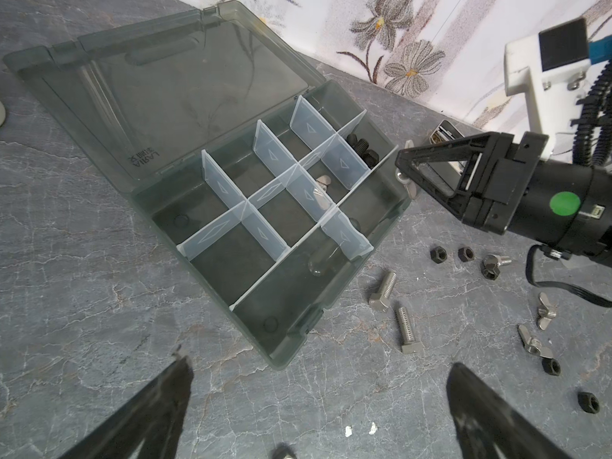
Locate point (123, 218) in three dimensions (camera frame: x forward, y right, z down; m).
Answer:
(0.268, -0.183, -0.011)

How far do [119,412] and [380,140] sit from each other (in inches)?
14.62

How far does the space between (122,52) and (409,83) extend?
47.2cm

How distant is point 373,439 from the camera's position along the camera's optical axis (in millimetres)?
271

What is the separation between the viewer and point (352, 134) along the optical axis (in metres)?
0.38

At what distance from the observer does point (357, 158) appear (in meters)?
0.32

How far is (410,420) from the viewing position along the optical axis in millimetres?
289

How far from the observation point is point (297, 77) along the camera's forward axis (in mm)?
397

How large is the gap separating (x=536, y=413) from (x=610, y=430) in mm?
163

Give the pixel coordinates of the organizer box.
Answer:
(257, 342)

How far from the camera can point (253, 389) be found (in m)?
0.25

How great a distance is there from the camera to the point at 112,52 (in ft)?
1.05

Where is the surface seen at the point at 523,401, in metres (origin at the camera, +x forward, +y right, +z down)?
(0.344, 0.304, 0.223)

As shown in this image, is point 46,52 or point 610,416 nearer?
point 46,52

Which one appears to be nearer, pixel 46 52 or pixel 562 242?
pixel 562 242

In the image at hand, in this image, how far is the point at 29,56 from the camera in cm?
28.7

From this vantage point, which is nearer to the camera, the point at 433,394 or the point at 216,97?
the point at 433,394

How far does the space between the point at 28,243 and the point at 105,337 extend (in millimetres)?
104
